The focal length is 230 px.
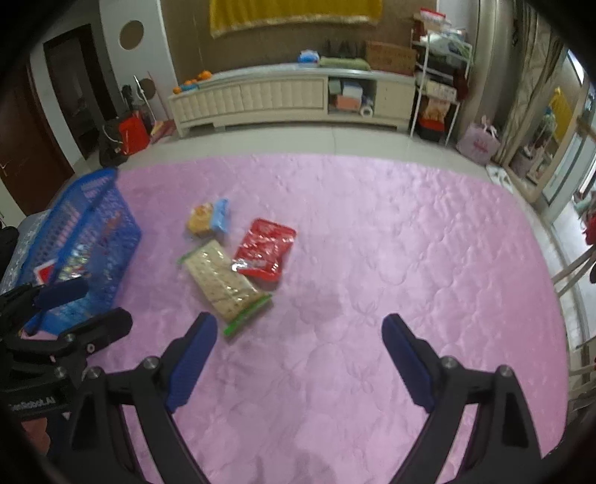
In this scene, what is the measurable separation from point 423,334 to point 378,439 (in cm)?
12.5

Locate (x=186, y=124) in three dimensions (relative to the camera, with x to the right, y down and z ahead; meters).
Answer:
(-0.833, -0.954, 1.347)

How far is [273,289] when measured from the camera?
0.846ft

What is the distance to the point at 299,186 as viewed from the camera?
0.356 metres

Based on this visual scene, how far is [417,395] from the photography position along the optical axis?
0.065 m

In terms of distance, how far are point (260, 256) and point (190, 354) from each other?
19.7 centimetres

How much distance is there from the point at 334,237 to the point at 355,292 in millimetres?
81

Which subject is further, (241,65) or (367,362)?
(241,65)

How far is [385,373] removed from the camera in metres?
0.197

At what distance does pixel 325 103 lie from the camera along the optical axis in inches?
47.84

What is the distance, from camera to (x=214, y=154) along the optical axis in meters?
1.221

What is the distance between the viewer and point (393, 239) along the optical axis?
0.952 ft

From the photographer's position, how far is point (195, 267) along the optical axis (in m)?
0.266

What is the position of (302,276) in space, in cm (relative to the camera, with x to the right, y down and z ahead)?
(0.4, 2.7, 26.5)

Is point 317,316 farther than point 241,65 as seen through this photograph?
No

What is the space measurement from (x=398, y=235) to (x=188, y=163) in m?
0.435

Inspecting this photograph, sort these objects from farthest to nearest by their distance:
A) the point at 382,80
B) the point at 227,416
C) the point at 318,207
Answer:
1. the point at 382,80
2. the point at 318,207
3. the point at 227,416

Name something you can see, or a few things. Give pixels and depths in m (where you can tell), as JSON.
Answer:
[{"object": "long cream cabinet", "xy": [261, 97], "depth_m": 1.194}, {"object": "pink quilted cloth", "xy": [409, 261], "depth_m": 0.270}, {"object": "red pouch", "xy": [265, 248], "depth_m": 0.278}, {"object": "blue mesh basket", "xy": [108, 212]}, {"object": "grey cushion", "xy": [26, 238]}, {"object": "metal rack", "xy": [439, 97], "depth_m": 0.961}]
